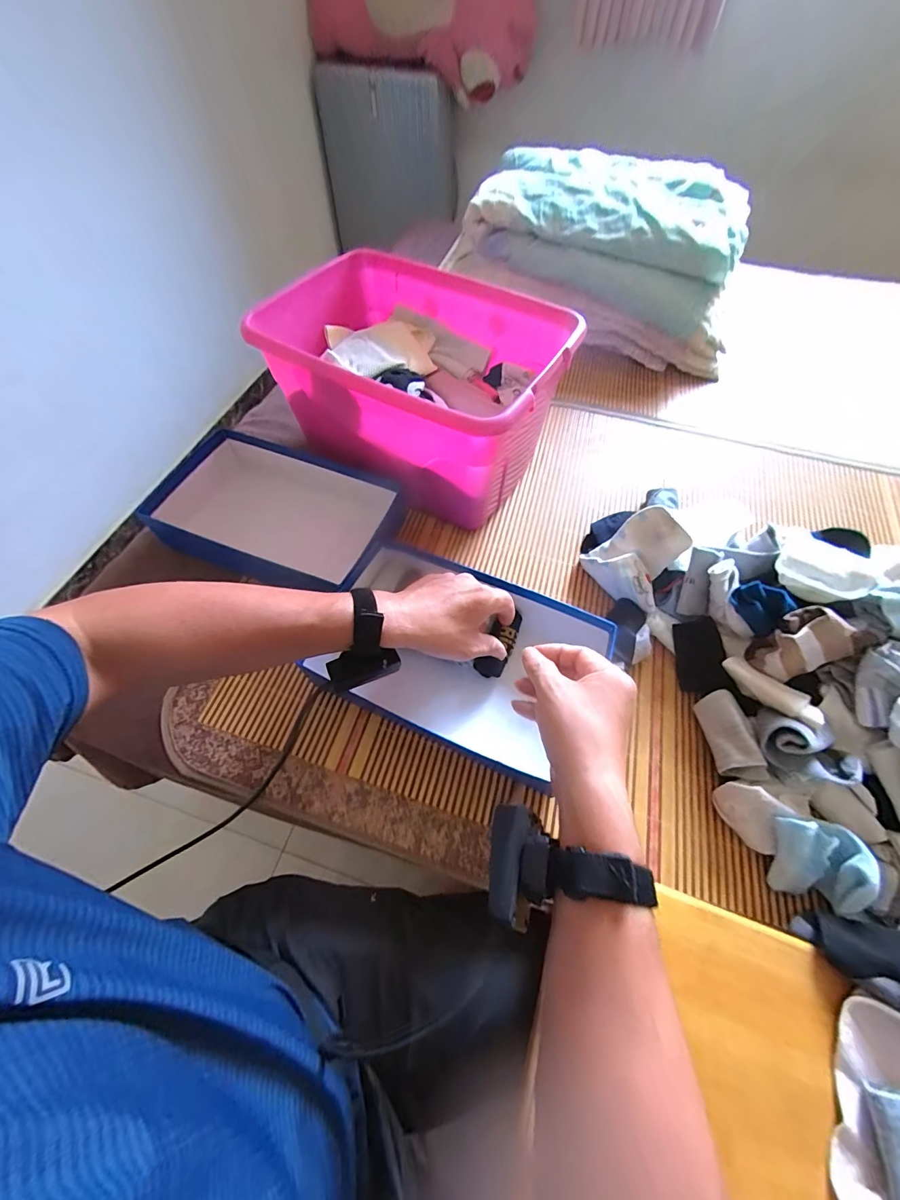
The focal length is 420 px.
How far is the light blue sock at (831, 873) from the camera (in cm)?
38.6
